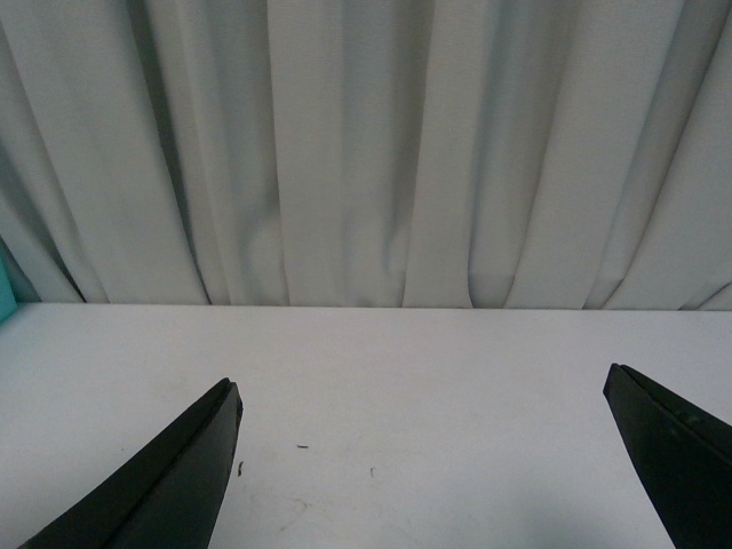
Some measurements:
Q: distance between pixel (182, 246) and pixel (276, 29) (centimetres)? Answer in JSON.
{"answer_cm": 26.7}
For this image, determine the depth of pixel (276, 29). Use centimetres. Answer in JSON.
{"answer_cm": 38.4}
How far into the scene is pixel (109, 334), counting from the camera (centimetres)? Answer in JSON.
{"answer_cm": 54.0}
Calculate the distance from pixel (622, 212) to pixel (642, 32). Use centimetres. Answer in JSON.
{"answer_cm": 18.4}
